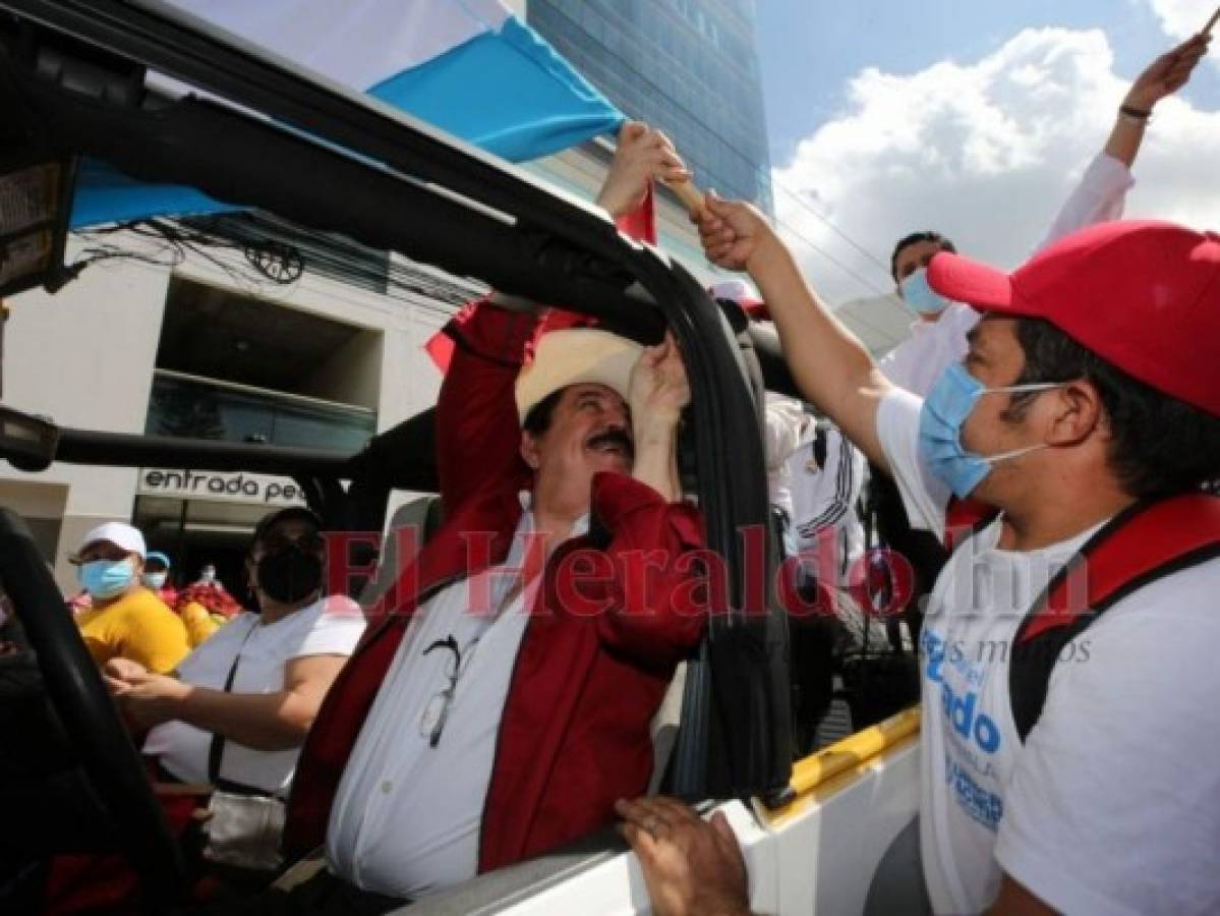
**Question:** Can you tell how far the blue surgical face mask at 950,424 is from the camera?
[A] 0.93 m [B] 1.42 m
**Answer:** [A]

